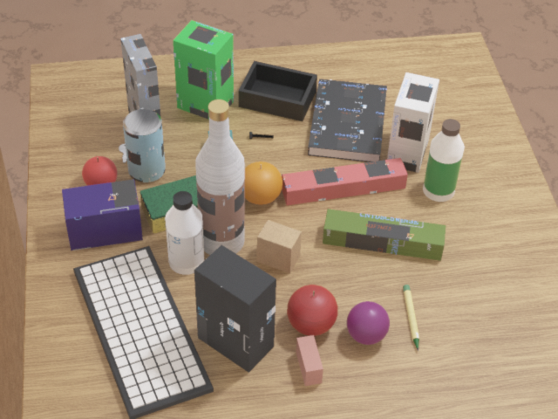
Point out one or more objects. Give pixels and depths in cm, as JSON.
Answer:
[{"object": "keyboard", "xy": [142, 333], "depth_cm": 162.2}, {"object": "bottle", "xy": [184, 234], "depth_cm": 165.1}]

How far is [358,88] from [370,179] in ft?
0.845

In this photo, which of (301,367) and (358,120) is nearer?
(301,367)

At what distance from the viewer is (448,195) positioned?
184.1 cm

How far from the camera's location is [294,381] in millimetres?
1589

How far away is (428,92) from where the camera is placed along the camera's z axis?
1.823 meters

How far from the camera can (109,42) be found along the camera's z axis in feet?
10.191

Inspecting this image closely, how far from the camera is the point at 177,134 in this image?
1.949 meters

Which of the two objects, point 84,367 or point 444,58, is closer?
point 84,367

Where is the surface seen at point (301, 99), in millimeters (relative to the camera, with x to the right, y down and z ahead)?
(43, -212, 2021)

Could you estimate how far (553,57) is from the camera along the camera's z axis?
3108 millimetres

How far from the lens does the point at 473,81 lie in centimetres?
207.3

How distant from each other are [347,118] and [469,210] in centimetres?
29.4

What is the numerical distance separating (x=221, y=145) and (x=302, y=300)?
0.267 metres

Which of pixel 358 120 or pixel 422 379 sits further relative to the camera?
pixel 358 120

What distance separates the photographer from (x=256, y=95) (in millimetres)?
1970

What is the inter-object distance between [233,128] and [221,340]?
1.678 feet

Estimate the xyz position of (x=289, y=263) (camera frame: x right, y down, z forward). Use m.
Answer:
(0.018, 0.087, 1.711)
